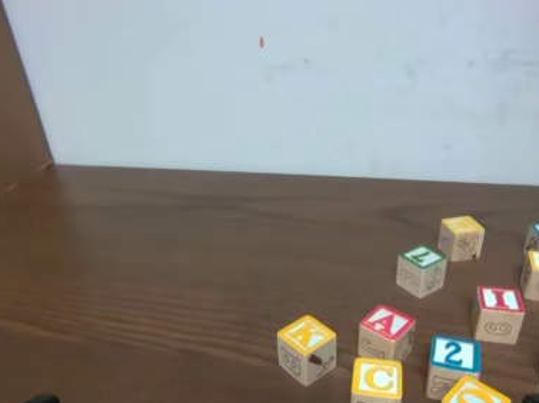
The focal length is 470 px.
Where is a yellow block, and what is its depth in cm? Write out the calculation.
Pixel: (375, 376)
Opposite edges: (353, 375), (401, 380)
Apparent size = √((401 - 353)² + (380 - 375)²) = 48 px
Actual size ≈ 2.9 cm
Distance from the camera = focal length × actual size / apparent size = 470 × 2.9 / 48 = 28.4 cm
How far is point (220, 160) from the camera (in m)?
0.655
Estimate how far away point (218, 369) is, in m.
0.335
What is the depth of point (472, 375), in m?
0.282
